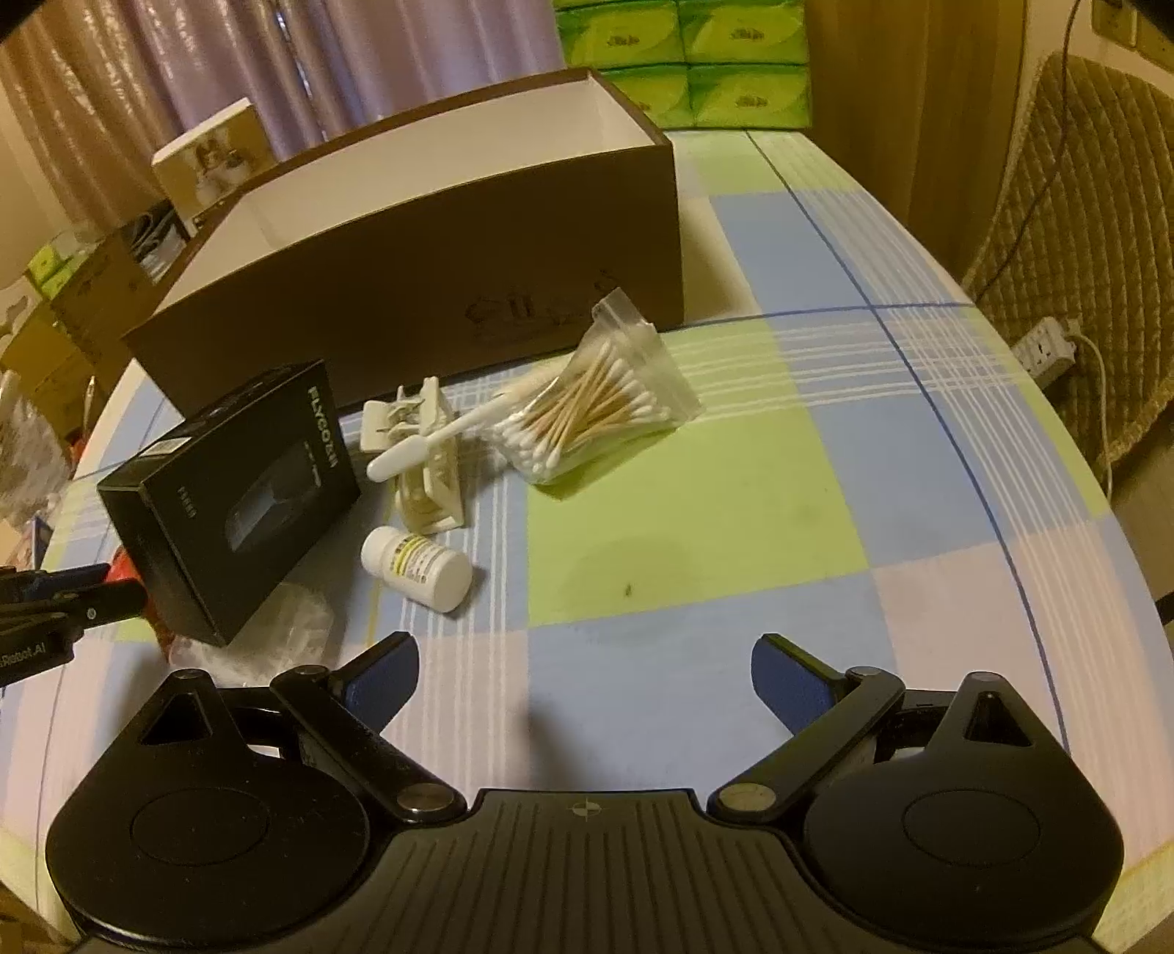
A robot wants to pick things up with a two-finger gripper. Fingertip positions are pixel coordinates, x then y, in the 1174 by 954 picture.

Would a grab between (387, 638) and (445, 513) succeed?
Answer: No

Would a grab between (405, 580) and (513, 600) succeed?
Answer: No

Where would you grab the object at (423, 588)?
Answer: [[413, 627], [459, 539]]

